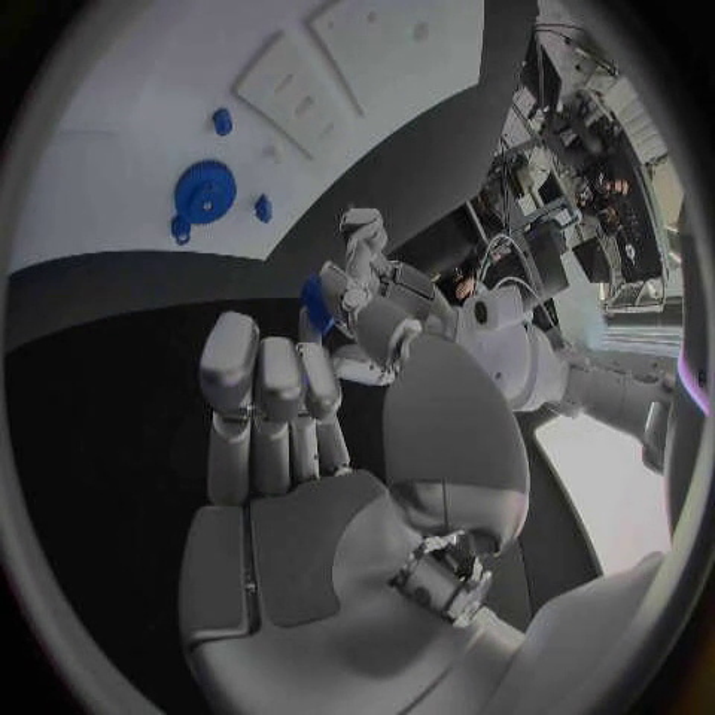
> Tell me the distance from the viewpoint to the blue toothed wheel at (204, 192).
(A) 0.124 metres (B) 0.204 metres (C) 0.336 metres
A
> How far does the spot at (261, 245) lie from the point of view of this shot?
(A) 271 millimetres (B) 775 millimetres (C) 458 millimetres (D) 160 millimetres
A
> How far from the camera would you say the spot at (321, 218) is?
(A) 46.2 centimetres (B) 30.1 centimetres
B
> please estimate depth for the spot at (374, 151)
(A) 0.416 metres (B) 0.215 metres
B
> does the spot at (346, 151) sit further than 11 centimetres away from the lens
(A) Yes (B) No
A
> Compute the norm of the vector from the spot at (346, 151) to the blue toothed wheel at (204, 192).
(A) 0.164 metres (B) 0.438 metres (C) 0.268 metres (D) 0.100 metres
A
